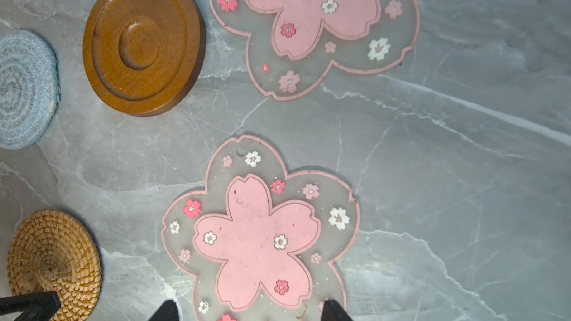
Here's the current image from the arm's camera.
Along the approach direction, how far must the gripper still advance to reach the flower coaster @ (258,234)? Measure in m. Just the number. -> 0.088
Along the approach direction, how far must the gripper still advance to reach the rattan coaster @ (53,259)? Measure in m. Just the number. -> 0.107
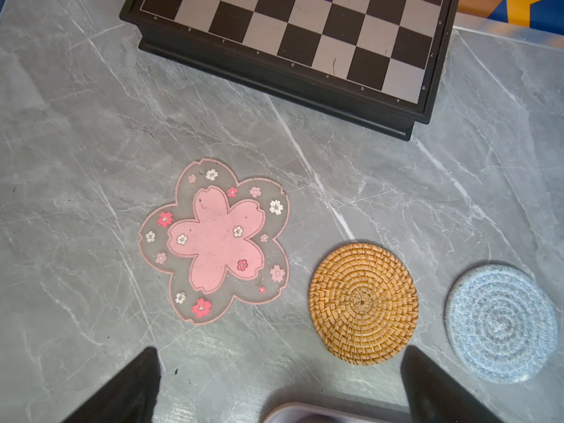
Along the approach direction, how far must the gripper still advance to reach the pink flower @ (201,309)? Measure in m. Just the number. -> 0.118
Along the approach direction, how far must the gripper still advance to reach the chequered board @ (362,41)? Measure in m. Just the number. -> 0.234
